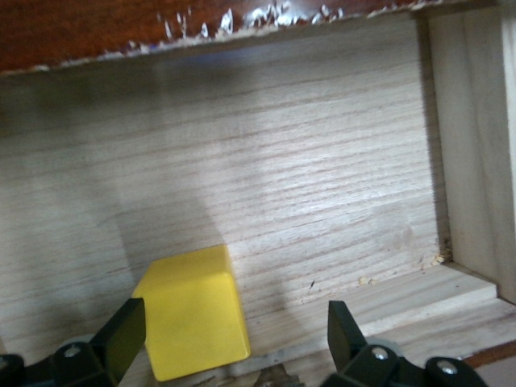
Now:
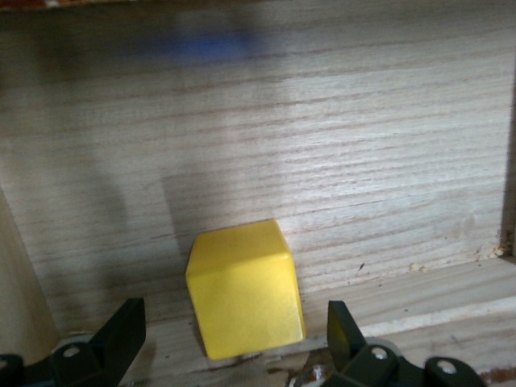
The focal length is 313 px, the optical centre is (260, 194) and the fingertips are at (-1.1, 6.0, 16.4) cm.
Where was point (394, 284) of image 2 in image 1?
[344, 298]
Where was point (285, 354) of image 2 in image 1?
[238, 374]
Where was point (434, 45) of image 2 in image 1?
[347, 80]
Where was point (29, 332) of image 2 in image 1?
out of view
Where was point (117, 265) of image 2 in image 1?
[74, 302]
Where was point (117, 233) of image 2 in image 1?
[73, 270]
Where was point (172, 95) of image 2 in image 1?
[118, 140]
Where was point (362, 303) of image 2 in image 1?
[312, 319]
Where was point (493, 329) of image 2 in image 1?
[431, 331]
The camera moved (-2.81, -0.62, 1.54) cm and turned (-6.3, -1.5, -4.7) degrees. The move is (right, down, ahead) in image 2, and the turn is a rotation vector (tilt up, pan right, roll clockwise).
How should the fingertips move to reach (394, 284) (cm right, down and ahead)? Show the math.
In image 1: (344, 298)
Lens distortion: small
Corrected for the turn = (344, 298) rotated by (6.3, 1.5, 4.7) degrees = (343, 268)
Disparity in x = 343 - 394 = -51 px
Pixels from centre = 343 - 260 = 83 px
Depth = (focal length × move right - pixels from centre × move ahead) / disparity = (313 × (-2.81) - 83 × 1.54) / (-51) = (-879.53 - 127.82) / (-51) = -1007.35 / (-51) = 19.8 cm
Right of the camera = (x - centre x) × depth / focal length = (394 - 260) × 19.8 / 313 = 8.5 cm
Down from the camera = (y - centre y) × depth / focal length = (284 - 194) × 19.8 / 313 = 5.7 cm
From the fingertips = (right, down, depth) - fingertips = (8.5, 5.7, 19.8) - (-1.1, 6.0, 16.4) = (9.6, -0.3, 3.4) cm
If I closed now, would that point be between the fingertips? no
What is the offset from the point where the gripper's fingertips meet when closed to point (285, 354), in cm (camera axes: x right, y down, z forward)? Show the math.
In image 1: (238, 374)
Lens distortion: small
Corrected for the turn = (238, 374) rotated by (6.3, 1.5, 4.7) degrees = (235, 329)
Disparity in x = 235 - 285 = -50 px
Pixels from centre = 235 - 260 = -25 px
Depth = (focal length × move right - pixels from centre × move ahead) / disparity = (313 × (-2.81) - (-25) × 1.54) / (-50) = (-879.53 - (-38.5)) / (-50) = -841.03 / (-50) = 16.8 cm
Right of the camera = (x - centre x) × depth / focal length = (285 - 260) × 16.8 / 313 = 1.3 cm
Down from the camera = (y - centre y) × depth / focal length = (354 - 194) × 16.8 / 313 = 8.6 cm
From the fingertips = (right, down, depth) - fingertips = (1.3, 8.6, 16.8) - (-1.1, 6.0, 16.4) = (2.4, 2.6, 0.4) cm
If I closed now, would that point be between the fingertips? no
